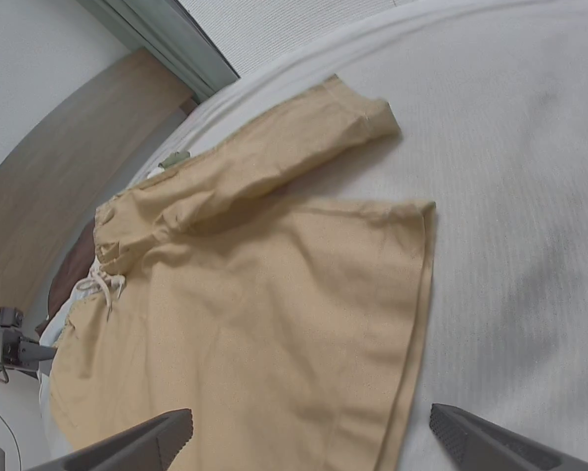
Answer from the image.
Question: Estimate the camera's range to point (508, 271).
Answer: Somewhere near 76 mm.

Question: Estimate the camera's range to point (264, 441).
Answer: Somewhere near 90 mm.

Question: Estimate the camera's range to point (349, 109).
Answer: Somewhere near 240 mm.

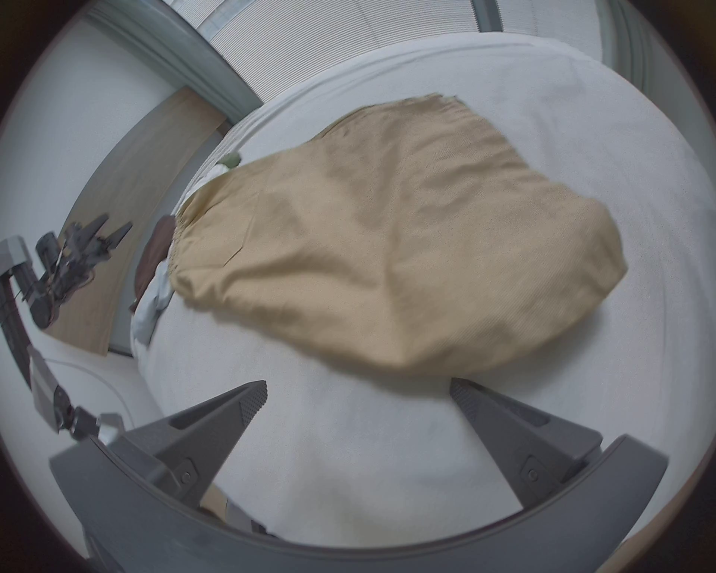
Question: Estimate the camera's range to point (358, 410).
Answer: Somewhere near 102 mm.

Question: Estimate the camera's range to point (488, 137).
Answer: Somewhere near 117 mm.

Question: Estimate the camera's range to point (504, 352).
Answer: Somewhere near 74 mm.

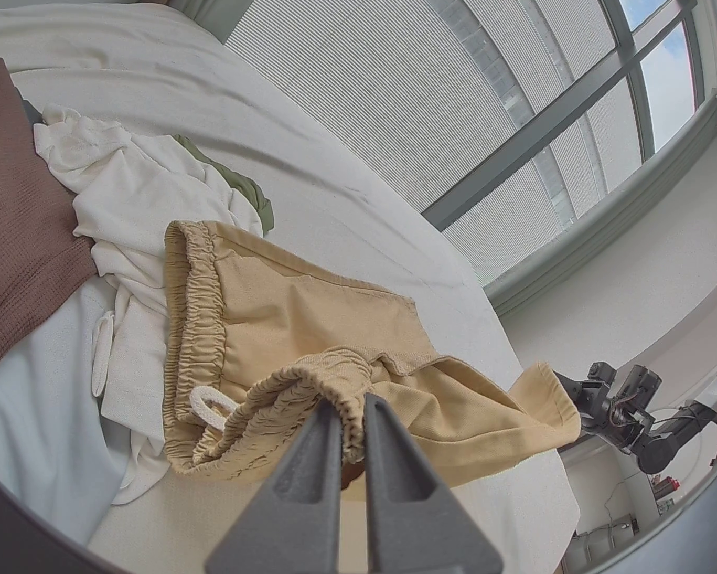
Question: Estimate the camera's range to point (243, 213).
Answer: Somewhere near 274 mm.

Question: Estimate the camera's range to point (562, 185).
Answer: Somewhere near 1324 mm.

Question: Estimate the camera's range to point (305, 251).
Answer: Somewhere near 393 mm.

